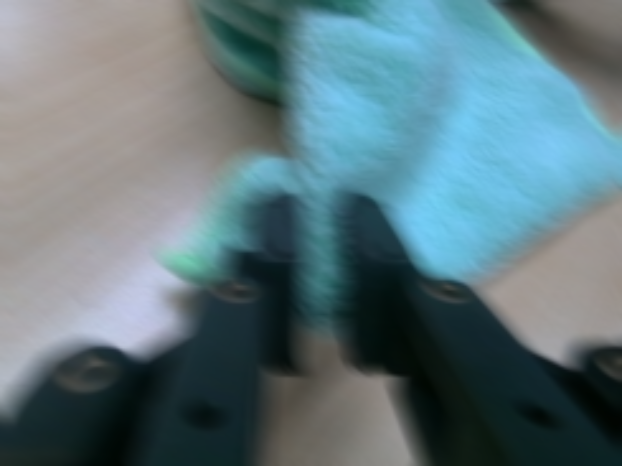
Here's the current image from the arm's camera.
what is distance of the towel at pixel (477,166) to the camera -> About 16.8 centimeters
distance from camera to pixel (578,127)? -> About 19.6 centimeters
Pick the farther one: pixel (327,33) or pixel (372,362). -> Pixel (327,33)
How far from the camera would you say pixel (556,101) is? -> About 19.8 centimeters
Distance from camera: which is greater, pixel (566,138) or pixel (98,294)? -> Pixel (566,138)
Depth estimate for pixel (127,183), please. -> About 13.5 centimeters
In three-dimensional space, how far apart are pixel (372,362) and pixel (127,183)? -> About 9.8 centimeters
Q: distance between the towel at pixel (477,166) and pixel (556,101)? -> About 6.6 centimeters
